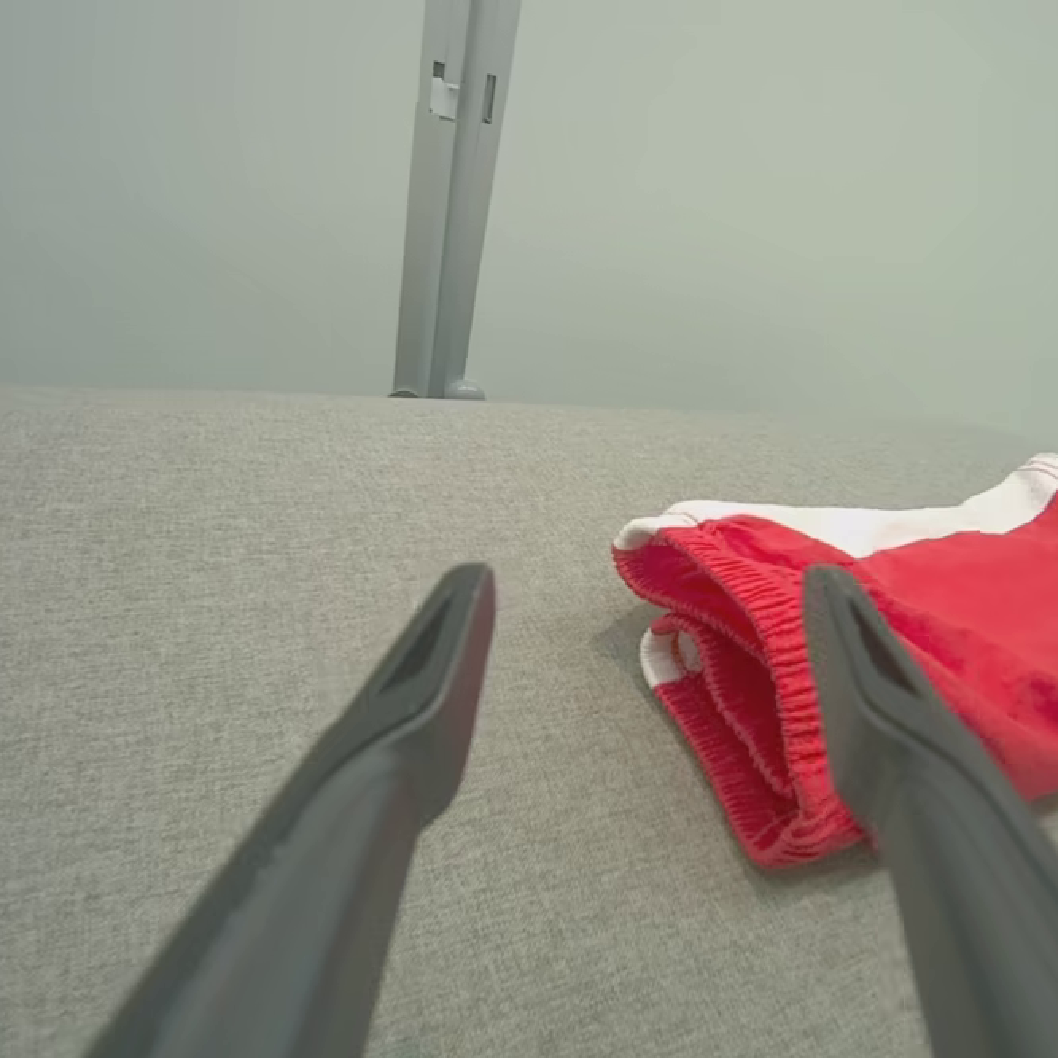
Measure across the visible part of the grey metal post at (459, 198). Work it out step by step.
Real size ≈ 6.9 cm
Edges: (408, 194), (490, 201)
Size in the image = √((490 − 408)² + (201 − 194)²) = 82 px
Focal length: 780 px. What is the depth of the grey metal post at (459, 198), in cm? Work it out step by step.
Distance from the camera = focal length × real size / size in the image = 780 × 6.9 / 82 = 65.6 cm
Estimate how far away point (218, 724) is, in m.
0.201
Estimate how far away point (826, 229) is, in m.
0.804
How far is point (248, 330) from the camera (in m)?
0.630
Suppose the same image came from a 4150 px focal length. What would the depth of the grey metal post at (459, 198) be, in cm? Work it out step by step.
Distance from the camera = focal length × real size / size in the image = 4150 × 6.9 / 82 = 349.2 cm
